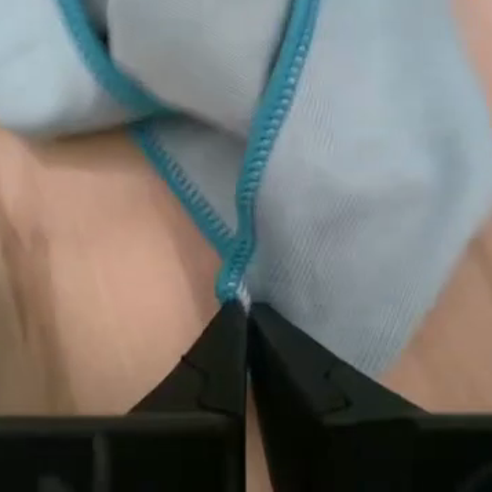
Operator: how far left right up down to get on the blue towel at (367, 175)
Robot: Shift it 2.7 centimetres to the right and 3.6 centimetres up.
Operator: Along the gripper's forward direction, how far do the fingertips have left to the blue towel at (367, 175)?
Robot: 0.7 centimetres or so.
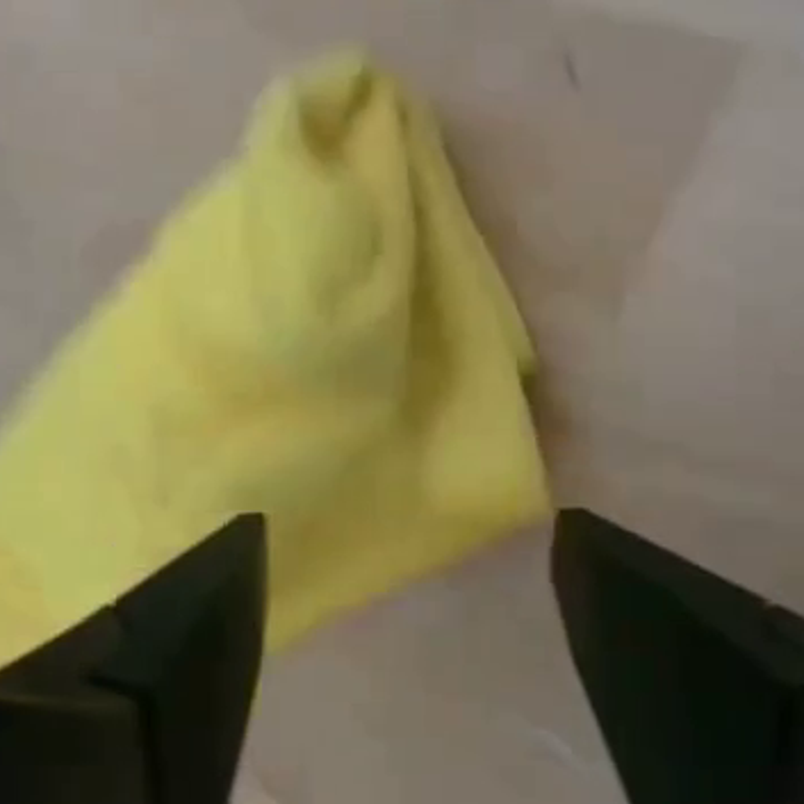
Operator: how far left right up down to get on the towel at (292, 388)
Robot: Shift it 1.9 centimetres to the left and 1.0 centimetres up.
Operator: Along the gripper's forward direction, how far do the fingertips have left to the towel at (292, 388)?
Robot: 4.0 centimetres or so.
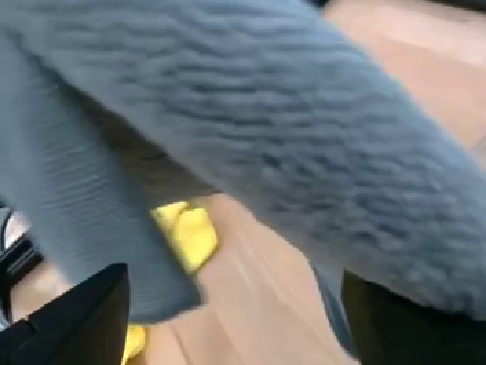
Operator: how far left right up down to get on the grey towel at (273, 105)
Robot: Shift it 0.4 centimetres to the right and 4.4 centimetres up.
